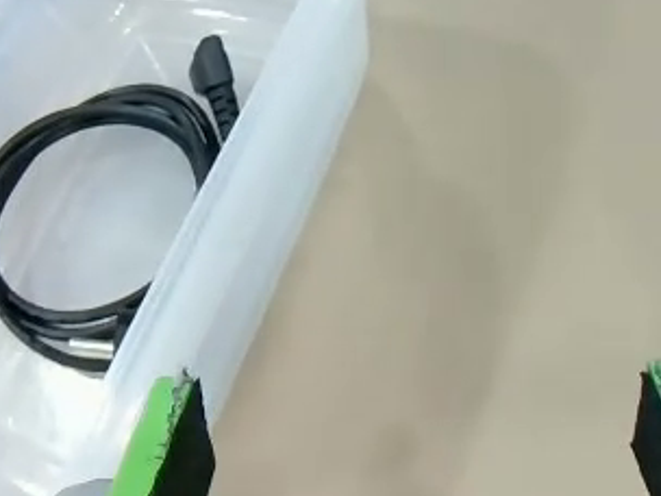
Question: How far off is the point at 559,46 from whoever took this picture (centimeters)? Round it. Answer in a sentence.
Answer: The camera is separated from the point at 559,46 by 40 cm.

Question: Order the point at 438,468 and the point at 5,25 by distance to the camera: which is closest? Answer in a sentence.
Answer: Out of the point at 438,468 and the point at 5,25, closest to the camera is the point at 438,468.

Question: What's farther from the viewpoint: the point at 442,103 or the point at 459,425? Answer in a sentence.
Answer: Comparing how far the point at 442,103 and the point at 459,425 are from the camera, the farther is the point at 442,103.

